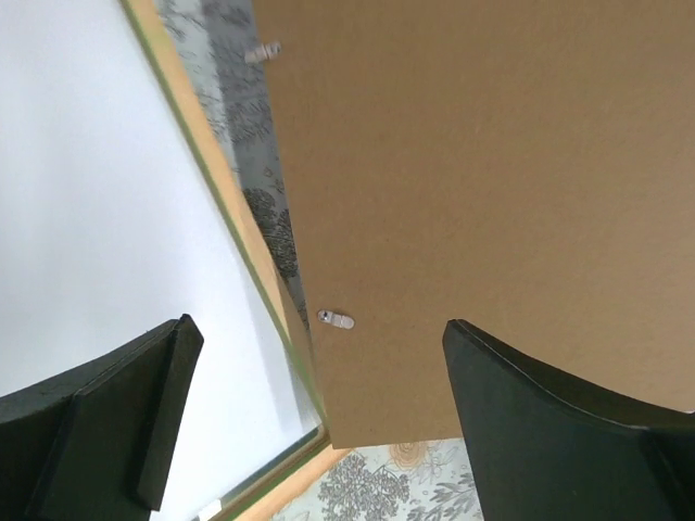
1. What depth does the camera see pixel (244, 282) at?
[A] 163 mm
[B] 328 mm
[B]
2. When you look at this photo, can you tell me which of the two, pixel (445, 122) or pixel (265, 211), is positioned farther away from the camera that took it?
[A] pixel (265, 211)
[B] pixel (445, 122)
[A]
3. Please give distance of pixel (244, 282) from pixel (265, 211).
[A] 157 mm
[B] 93 mm
[C] 55 mm
[D] 264 mm
[C]
4. Pixel (649, 142) closer than 110 mm to the lens?
[A] No
[B] Yes
[A]
5. At what distance from the camera does pixel (209, 488) appear?
[A] 611 mm
[B] 2499 mm
[C] 1236 mm
[D] 302 mm
[D]
6. Pixel (589, 498) is it farther from camera than pixel (39, 278)?
[A] No
[B] Yes
[A]
7. Estimate the distance that separates pixel (209, 488) and pixel (589, 498).
[A] 290 mm
[B] 576 mm
[A]
